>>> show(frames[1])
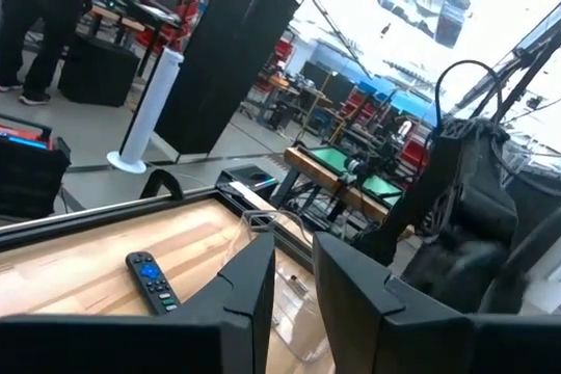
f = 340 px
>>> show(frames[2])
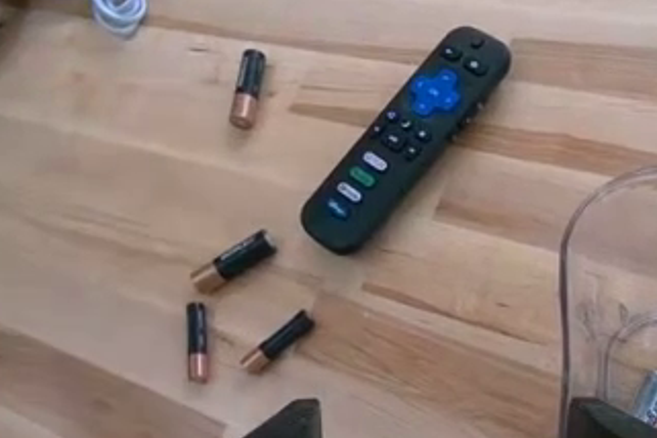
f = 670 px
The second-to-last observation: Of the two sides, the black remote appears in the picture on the left.
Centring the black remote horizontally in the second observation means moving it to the left.
